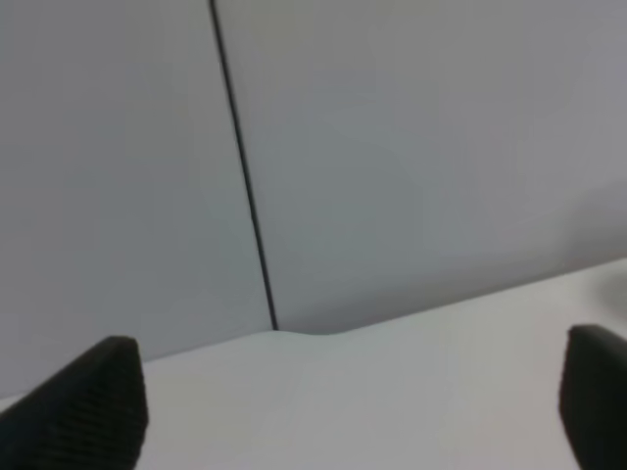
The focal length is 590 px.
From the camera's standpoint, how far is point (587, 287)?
0.477 meters

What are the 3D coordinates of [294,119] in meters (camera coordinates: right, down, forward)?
(-0.012, -0.077, 0.410)

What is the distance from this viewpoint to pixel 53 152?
36.8 cm

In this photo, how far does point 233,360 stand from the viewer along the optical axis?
1.402 ft

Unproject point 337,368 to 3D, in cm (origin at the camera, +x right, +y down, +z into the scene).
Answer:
(1.7, 9.4, 40.8)

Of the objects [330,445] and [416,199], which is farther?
[416,199]

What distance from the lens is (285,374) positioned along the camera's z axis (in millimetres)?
408

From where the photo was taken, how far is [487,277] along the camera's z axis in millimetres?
531

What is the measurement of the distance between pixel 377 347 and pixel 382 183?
0.123 m

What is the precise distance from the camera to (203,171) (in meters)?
0.404

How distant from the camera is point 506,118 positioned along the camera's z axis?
1.526 ft

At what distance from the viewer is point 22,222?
1.255ft

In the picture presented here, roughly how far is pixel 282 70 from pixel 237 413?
0.223 metres

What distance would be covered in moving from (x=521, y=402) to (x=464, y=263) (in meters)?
0.171

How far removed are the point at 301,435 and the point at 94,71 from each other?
9.70 inches

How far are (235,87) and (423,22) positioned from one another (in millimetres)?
137

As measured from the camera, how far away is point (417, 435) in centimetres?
34.6

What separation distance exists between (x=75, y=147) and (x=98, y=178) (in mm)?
24

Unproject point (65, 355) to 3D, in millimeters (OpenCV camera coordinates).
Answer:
(-179, 90, 436)
